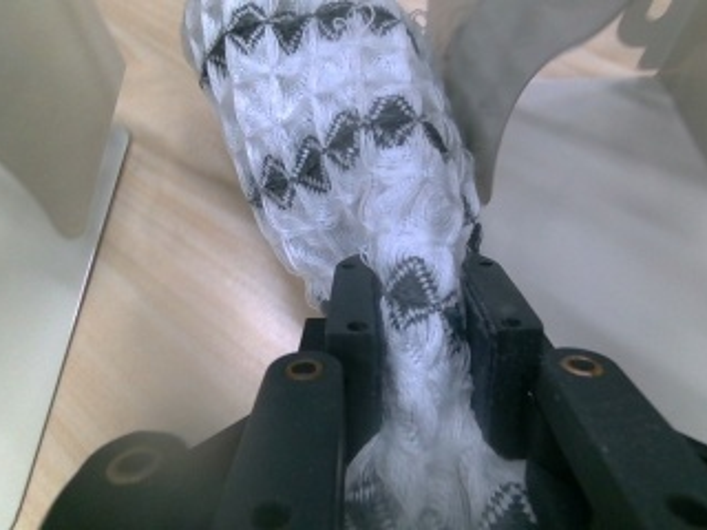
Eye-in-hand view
For the log: distance between the spot at pixel x=621, y=173 and the spot at pixel x=482, y=327, in cm? Answer in JSON. Answer: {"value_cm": 11}
Measure how far the spot at pixel x=646, y=142 and the spot at pixel x=51, y=182 are from each other. I need it in cm. Answer in JSON. Answer: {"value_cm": 18}
Assess if the spot at pixel x=193, y=319 is at a larger distance from the camera than the spot at pixel x=482, y=327. Answer in JSON. Answer: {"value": true}
Check whether the spot at pixel x=87, y=398 lies at a greater depth than the spot at pixel x=122, y=195. Answer in JSON. Answer: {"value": false}
I wonder if the spot at pixel x=51, y=182 is further away from the camera than the spot at pixel x=621, y=173. Answer in JSON. Answer: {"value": false}
